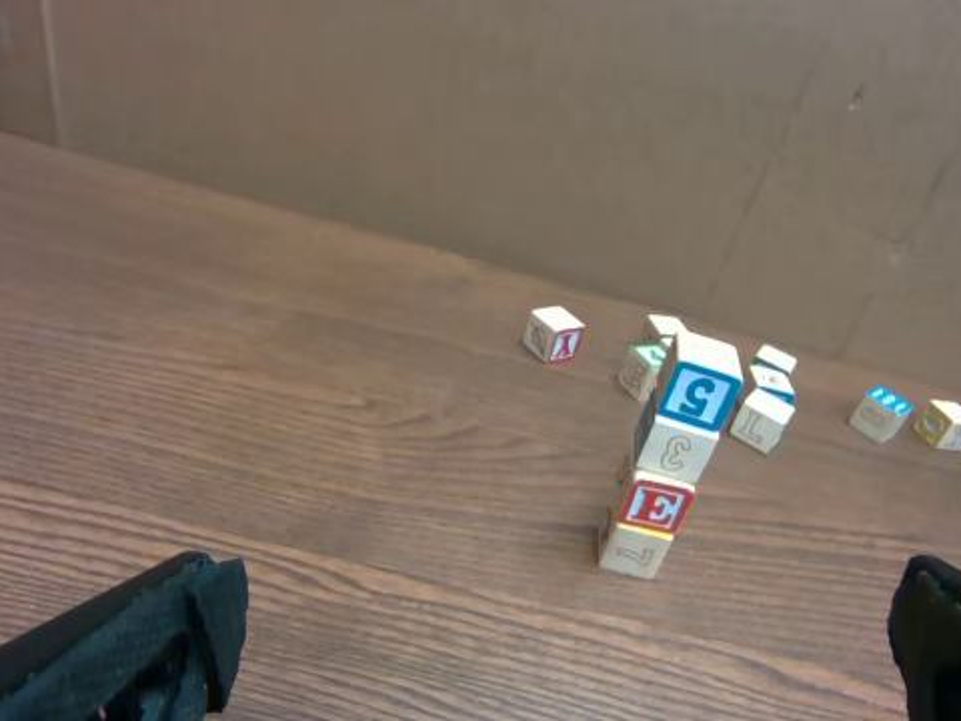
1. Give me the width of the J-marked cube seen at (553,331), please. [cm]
~4.2 cm
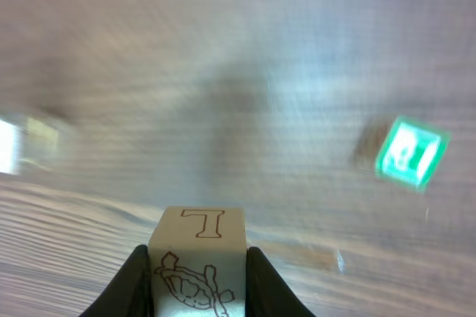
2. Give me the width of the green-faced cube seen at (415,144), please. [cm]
~3.0 cm
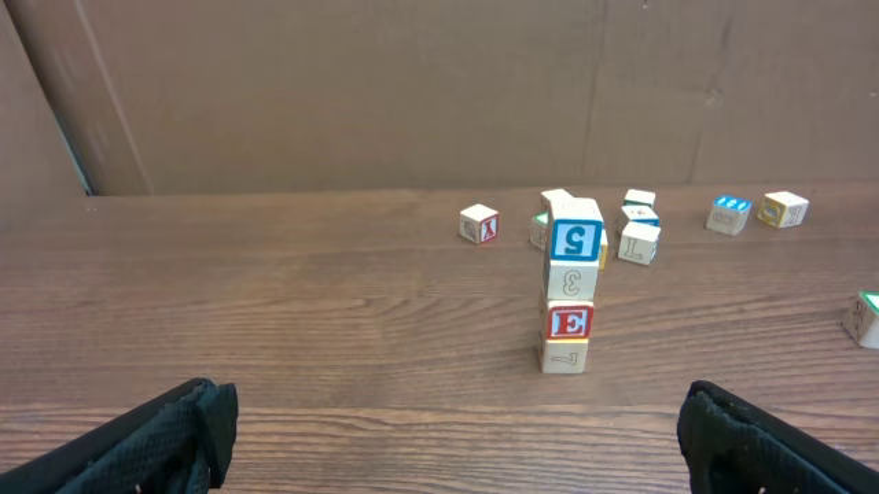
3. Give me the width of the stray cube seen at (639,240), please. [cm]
~3.2 cm
